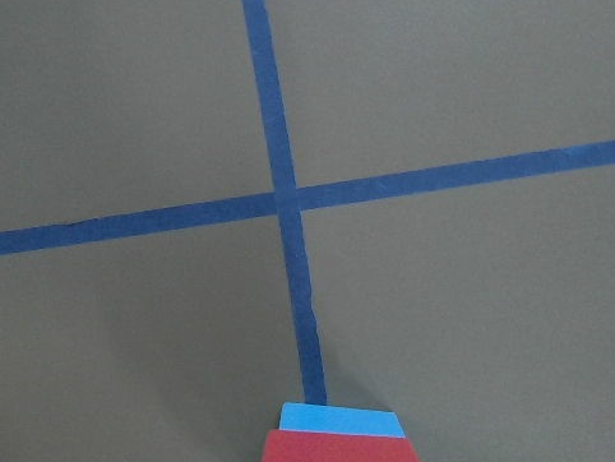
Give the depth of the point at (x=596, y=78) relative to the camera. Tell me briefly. Roughly 25.8 centimetres.
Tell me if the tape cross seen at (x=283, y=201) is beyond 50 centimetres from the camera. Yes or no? no
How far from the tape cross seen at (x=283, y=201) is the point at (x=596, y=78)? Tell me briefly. About 14.5 centimetres apart.
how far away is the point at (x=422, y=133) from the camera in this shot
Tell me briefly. Close to 25.9 centimetres.
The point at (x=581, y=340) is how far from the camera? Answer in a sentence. It's 25.8 centimetres away.
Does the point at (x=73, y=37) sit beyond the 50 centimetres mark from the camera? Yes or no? no
